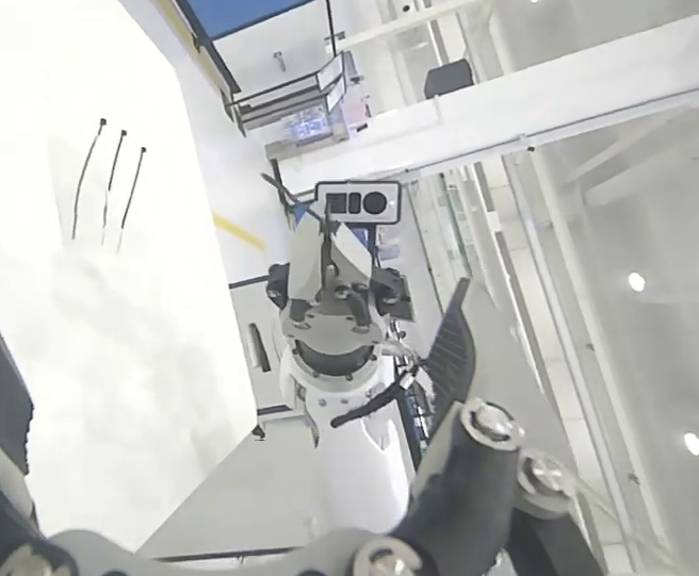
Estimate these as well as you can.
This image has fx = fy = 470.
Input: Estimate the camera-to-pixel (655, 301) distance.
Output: 4.33 metres, roughly.
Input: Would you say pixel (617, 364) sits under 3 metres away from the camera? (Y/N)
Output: N
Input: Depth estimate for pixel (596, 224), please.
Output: Approximately 4.58 metres.
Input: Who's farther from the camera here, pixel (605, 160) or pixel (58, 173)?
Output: That's pixel (605, 160).
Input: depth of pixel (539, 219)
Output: It's 4.77 metres away.
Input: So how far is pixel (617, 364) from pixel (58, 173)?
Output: ~5.00 metres
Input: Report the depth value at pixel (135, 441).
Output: The camera is 0.36 metres from pixel (135, 441).
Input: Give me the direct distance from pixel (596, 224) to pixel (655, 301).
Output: About 0.69 metres.
